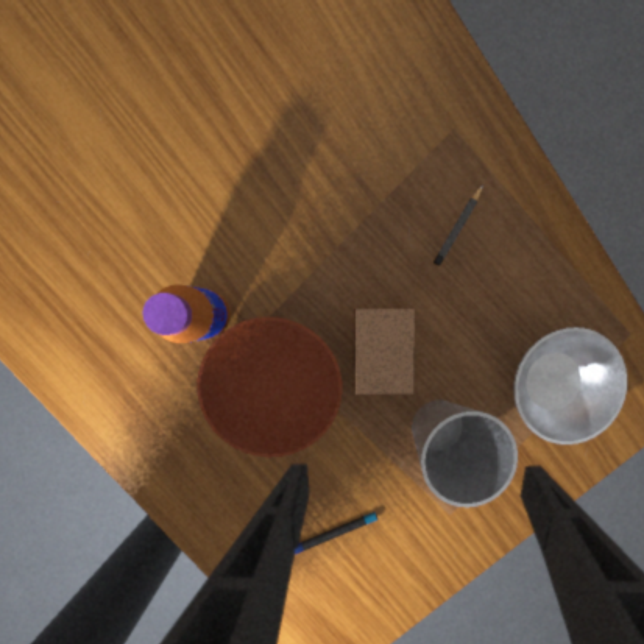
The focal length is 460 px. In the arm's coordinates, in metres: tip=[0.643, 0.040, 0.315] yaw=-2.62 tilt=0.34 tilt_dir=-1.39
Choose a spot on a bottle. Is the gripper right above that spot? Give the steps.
Bottle: pixel (186, 314)
Spot straight below the gripper: (359, 369)
Gap right in the image: about -0.129 m
Gap up in the image: about 0.051 m
Image right, in the arm's axes = (cos(yaw), sin(yaw)) = (cos(-2.62), sin(-2.62)) = (-0.867, -0.498)
Image up, in the arm's axes = (-sin(yaw), cos(yaw)) = (0.498, -0.867)
Move = gap right * image right + gap up * image up = -0.129 * (-0.867, -0.498) + 0.051 * (0.498, -0.867) = (0.137, 0.020) m
Goal = tip + move = (0.643, 0.040) + (0.137, 0.020) = (0.780, 0.060) m
Distance to move = sqrt(0.137^2 + 0.020^2) = 0.138 m
Lined up (within 0.02 m)? 0.138 >= 0.02, so no
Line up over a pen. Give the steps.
Pen: pixel (457, 228)
Spot straight below the gripper: (359, 369)
Gap right in the image: about 0.096 m
Gap up in the image: about 0.133 m
Image right, in the arm's axes = (cos(yaw), sin(yaw)) = (cos(-2.62), sin(-2.62)) = (-0.867, -0.498)
Image up, in the arm's axes = (-sin(yaw), cos(yaw)) = (0.498, -0.867)
Move = gap right * image right + gap up * image up = 0.096 * (-0.867, -0.498) + 0.133 * (0.498, -0.867) = (-0.017, -0.163) m
Goal = tip + move = (0.643, 0.040) + (-0.017, -0.163) = (0.626, -0.123) m
Distance to move = sqrt((-0.017)^2 + (-0.163)^2) = 0.164 m
Lined up before the move (within 0.02 m)? 0.164 >= 0.02, so no
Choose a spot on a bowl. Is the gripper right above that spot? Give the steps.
Bowl: pixel (268, 387)
Spot straight below the gripper: (359, 369)
Gap right in the image: about -0.086 m
Gap up in the image: about -0.020 m
Image right, in the arm's axes = (cos(yaw), sin(yaw)) = (cos(-2.62), sin(-2.62)) = (-0.867, -0.498)
Image up, in the arm's axes = (-sin(yaw), cos(yaw)) = (0.498, -0.867)
Move = gap right * image right + gap up * image up = -0.086 * (-0.867, -0.498) + (-0.020) * (0.498, -0.867) = (0.065, 0.060) m
Goal = tip + move = (0.643, 0.040) + (0.065, 0.060) = (0.708, 0.100) m
Distance to move = sqrt(0.065^2 + 0.060^2) = 0.088 m
Lined up (within 0.02 m)? 0.088 >= 0.02, so no
